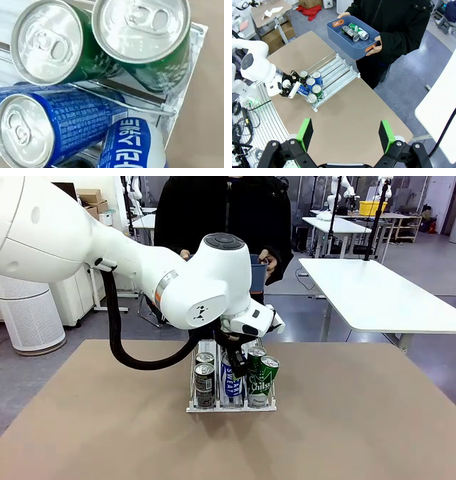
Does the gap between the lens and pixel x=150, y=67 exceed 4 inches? Yes
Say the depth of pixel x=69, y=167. About 10.0 inches
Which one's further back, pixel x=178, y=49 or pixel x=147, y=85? Pixel x=147, y=85
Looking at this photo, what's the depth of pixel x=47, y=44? About 6.2 inches
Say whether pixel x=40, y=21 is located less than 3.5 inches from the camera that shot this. No
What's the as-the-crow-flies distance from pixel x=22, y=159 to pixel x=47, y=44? About 3.1 inches
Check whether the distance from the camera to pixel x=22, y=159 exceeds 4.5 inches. Yes
